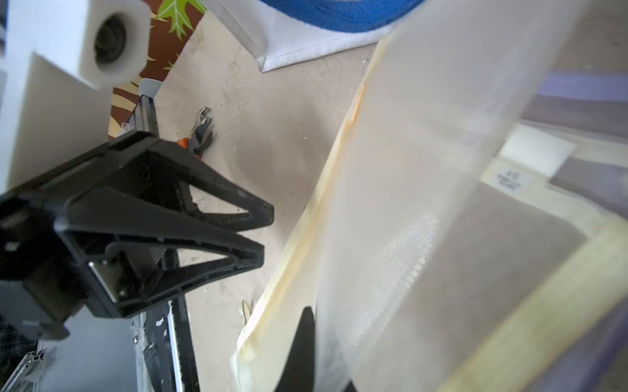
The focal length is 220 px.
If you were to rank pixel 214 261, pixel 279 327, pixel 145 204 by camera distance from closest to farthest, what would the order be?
pixel 145 204
pixel 214 261
pixel 279 327

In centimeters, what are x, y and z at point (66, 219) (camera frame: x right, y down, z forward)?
(-9.4, 0.9, 8.4)

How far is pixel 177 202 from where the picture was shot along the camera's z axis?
0.143 meters

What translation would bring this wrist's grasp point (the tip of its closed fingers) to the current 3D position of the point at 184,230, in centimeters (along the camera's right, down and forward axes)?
(-6.0, -3.5, 0.7)

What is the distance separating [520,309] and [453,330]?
0.033 metres

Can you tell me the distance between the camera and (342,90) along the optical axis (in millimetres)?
190

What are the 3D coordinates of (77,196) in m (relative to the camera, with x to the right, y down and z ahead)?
(-0.097, 0.001, 0.090)

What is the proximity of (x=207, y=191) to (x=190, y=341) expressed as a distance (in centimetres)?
20.1

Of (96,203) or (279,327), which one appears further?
(279,327)

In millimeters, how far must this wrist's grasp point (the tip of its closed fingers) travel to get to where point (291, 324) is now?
94

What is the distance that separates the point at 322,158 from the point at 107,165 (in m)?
0.137

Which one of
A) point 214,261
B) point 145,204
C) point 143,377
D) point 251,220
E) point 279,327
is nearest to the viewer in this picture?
point 145,204

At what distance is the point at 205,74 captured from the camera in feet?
1.107

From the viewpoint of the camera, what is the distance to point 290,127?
217 mm

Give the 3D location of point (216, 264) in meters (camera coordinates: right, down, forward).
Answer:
(-0.054, 0.036, 0.123)

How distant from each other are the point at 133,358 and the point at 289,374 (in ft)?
1.193

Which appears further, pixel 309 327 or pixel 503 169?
pixel 503 169

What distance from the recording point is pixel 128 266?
0.361 ft

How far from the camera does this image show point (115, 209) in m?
0.093

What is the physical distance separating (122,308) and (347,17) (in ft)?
0.635

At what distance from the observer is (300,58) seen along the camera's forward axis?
219 mm

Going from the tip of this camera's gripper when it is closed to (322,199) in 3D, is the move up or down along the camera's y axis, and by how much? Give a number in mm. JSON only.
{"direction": "up", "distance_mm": 48}

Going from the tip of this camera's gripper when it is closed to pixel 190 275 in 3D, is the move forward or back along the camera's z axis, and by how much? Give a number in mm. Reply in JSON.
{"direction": "forward", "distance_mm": 26}

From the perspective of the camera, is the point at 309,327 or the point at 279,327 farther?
the point at 279,327

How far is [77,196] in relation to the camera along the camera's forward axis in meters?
0.091

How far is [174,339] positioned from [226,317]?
9.7 centimetres

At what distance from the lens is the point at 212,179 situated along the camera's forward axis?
0.135m
